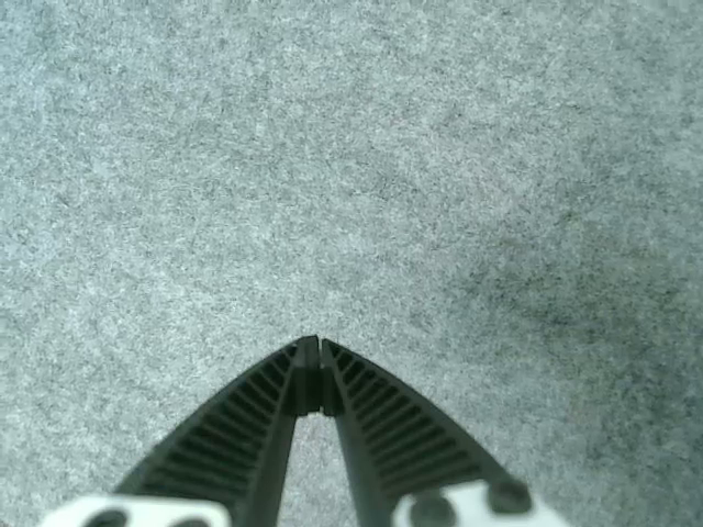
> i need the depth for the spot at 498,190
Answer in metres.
Somewhere near 0.235 m.
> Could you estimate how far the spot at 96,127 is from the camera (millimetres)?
Estimated at 236 mm.
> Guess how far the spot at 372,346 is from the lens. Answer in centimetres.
That's 24.0 cm.
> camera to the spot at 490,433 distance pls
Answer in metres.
Roughly 0.248 m from the viewpoint.
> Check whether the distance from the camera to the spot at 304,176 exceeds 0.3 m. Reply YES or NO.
NO
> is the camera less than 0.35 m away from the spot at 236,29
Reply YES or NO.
YES
